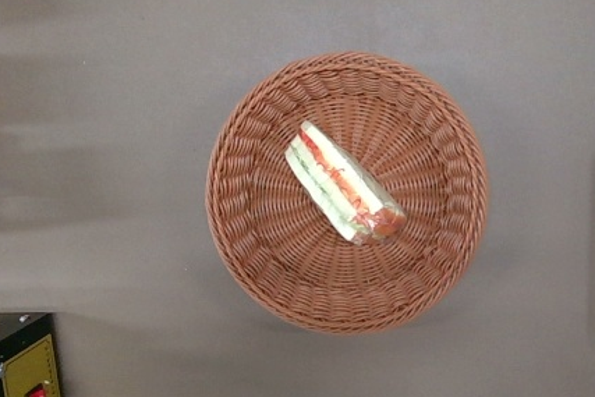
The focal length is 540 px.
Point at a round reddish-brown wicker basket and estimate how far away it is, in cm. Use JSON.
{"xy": [271, 236], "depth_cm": 61.9}
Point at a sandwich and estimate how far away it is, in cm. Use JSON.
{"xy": [346, 181], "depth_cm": 51.2}
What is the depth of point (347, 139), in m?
0.590
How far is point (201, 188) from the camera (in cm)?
62.1
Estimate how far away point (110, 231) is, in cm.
63.5
